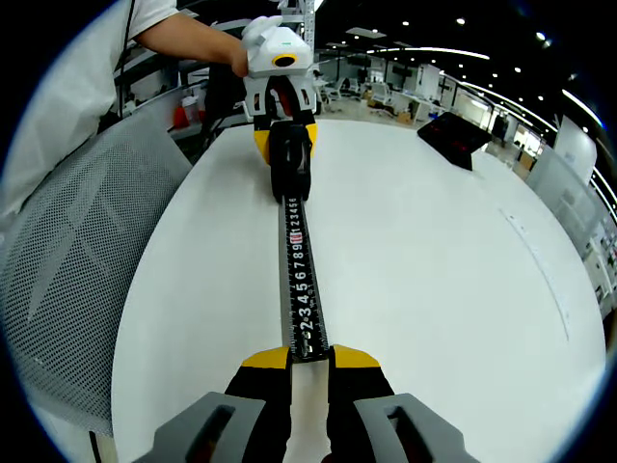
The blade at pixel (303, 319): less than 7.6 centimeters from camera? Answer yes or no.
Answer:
No.
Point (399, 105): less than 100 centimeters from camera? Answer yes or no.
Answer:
No.
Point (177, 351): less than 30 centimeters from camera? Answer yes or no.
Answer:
Yes.
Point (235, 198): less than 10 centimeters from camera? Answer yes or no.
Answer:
No.
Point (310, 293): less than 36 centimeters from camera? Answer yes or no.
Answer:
Yes.
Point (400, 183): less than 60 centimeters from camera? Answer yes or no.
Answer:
Yes.
